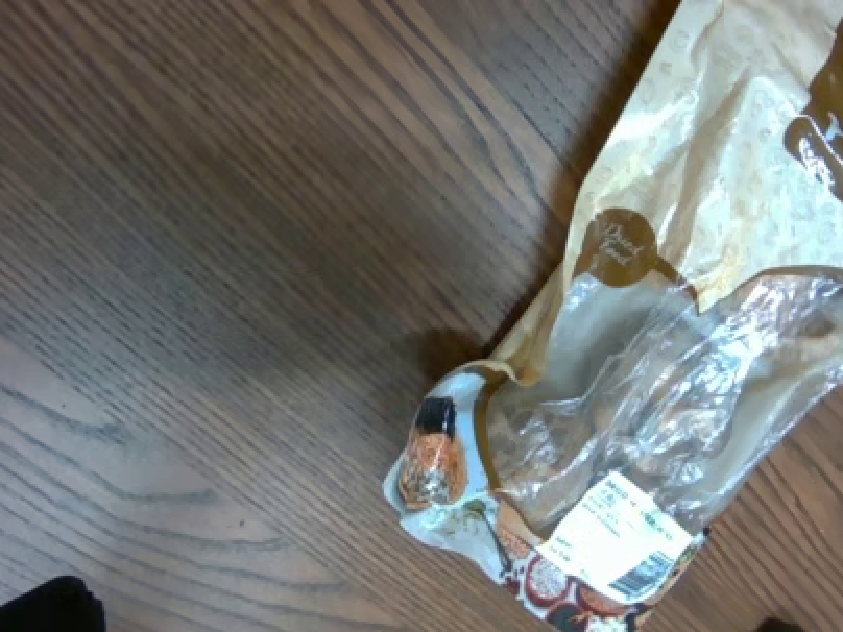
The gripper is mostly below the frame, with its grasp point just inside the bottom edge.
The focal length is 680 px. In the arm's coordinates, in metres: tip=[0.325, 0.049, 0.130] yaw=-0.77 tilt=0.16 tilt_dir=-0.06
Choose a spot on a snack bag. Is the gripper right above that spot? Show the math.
Snack bag: at (802, 232)
Where the gripper would land: (405, 334)
Gap right in the picture ≈ 0.112 m
Gap up in the picture ≈ 0.038 m
Picture right, in the arm's axes = (cos(yaw), sin(yaw)) = (cos(-0.77), sin(-0.77)) = (0.718, -0.696)
Picture up, in the arm's axes = (-sin(yaw), cos(yaw)) = (0.696, 0.718)
Move = gap right × picture right + gap up × picture up = 0.112 × (0.718, -0.696) + 0.038 × (0.696, 0.718) = (0.107, -0.051) m
Target = tip + move = (0.325, 0.049) + (0.107, -0.051) = (0.432, -0.002) m
Distance to move = √(0.107² + (-0.051)²) = 0.119 m
Lined up (within 0.02 m)? 0.119 ≥ 0.02, so no
